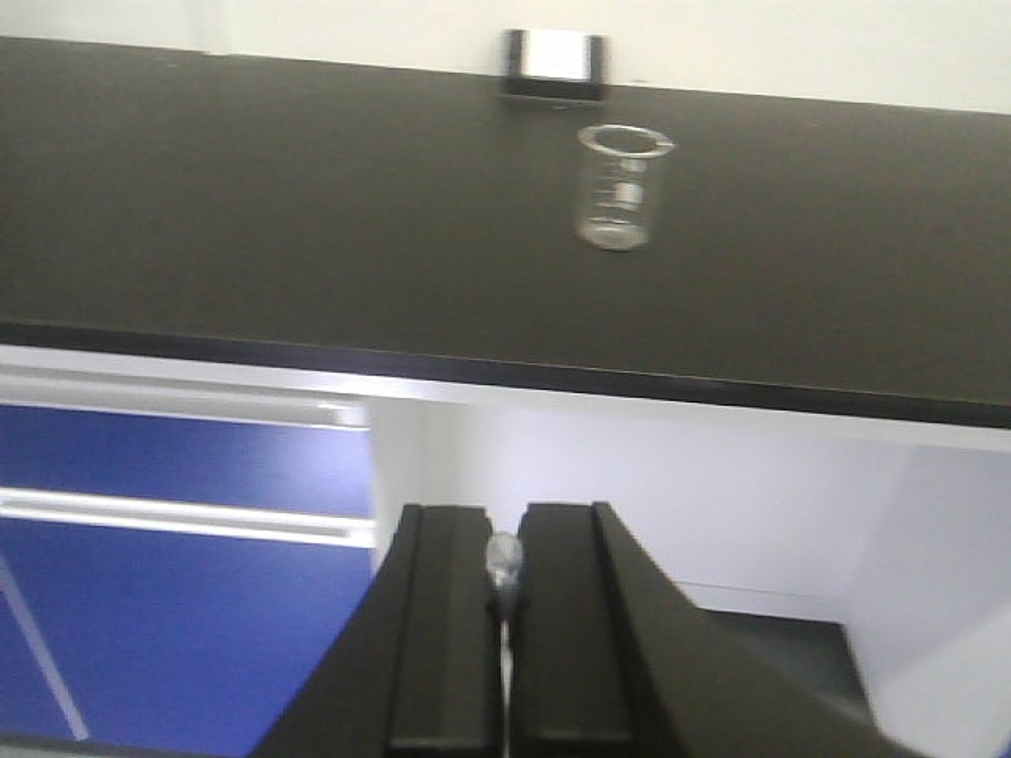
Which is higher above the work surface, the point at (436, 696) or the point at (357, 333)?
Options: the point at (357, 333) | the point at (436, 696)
the point at (436, 696)
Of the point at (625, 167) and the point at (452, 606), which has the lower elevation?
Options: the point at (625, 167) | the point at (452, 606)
the point at (625, 167)
